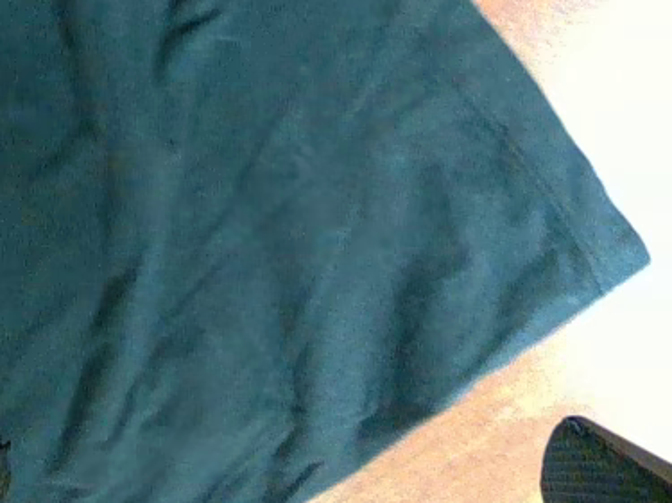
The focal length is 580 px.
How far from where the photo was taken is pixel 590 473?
0.288 ft

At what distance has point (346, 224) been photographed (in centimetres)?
24.8

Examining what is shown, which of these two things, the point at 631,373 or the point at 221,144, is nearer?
the point at 221,144

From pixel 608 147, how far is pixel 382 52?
0.097 metres

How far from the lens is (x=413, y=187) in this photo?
0.243 meters

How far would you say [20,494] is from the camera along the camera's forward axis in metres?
0.292

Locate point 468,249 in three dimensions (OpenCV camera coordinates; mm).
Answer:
(54, -1, 250)

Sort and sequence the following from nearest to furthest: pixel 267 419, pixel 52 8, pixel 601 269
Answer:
pixel 52 8, pixel 601 269, pixel 267 419

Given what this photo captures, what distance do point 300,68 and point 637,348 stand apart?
18.8cm

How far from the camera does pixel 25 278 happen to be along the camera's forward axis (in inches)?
10.16

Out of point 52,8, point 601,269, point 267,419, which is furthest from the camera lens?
point 267,419

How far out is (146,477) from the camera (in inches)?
11.28

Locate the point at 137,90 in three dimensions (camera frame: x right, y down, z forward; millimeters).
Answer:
(-83, -67, 232)

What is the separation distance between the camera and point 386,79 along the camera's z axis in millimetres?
231

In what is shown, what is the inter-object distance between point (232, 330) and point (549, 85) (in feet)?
0.547

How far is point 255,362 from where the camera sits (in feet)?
0.873

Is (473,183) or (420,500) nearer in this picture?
(473,183)

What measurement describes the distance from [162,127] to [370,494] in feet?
0.664

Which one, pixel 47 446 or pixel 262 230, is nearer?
pixel 262 230

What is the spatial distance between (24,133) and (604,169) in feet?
0.795

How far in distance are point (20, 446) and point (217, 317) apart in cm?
13.1

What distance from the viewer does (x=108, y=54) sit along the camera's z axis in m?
0.227

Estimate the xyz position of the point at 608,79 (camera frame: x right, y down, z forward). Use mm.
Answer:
(104, -66, 232)
